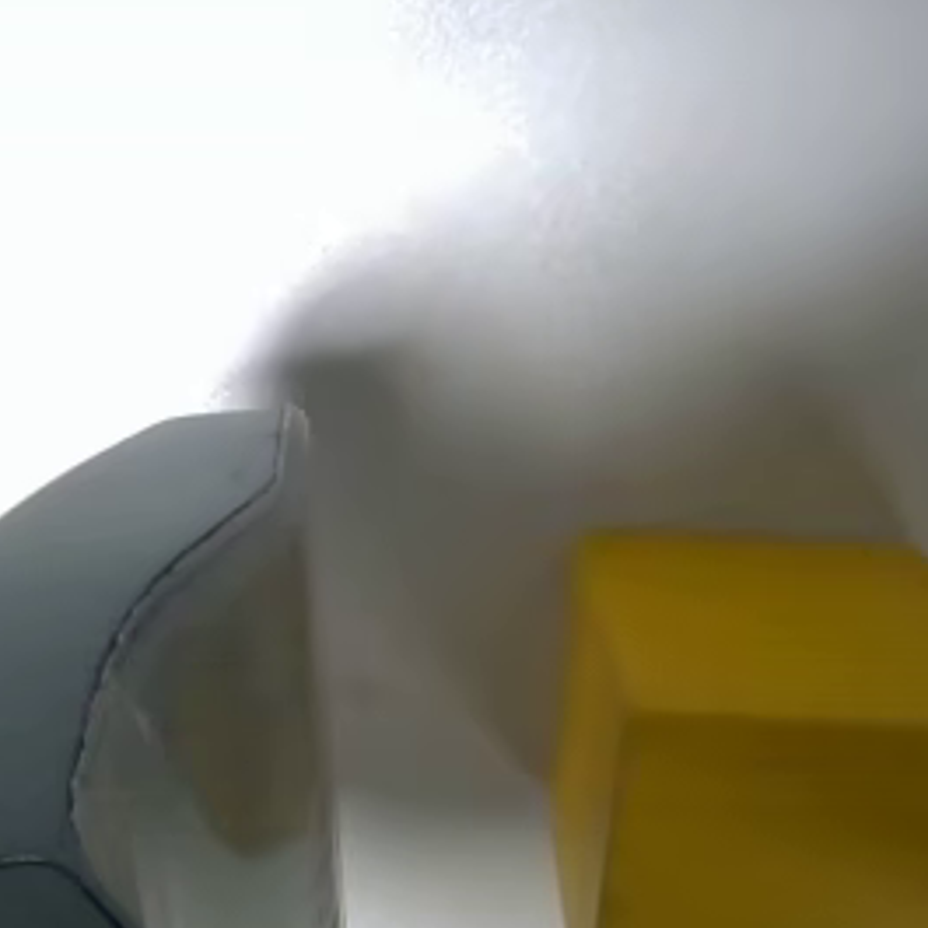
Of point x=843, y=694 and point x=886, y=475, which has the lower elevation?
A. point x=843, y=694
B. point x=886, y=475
B
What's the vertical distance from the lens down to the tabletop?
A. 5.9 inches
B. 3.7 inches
A
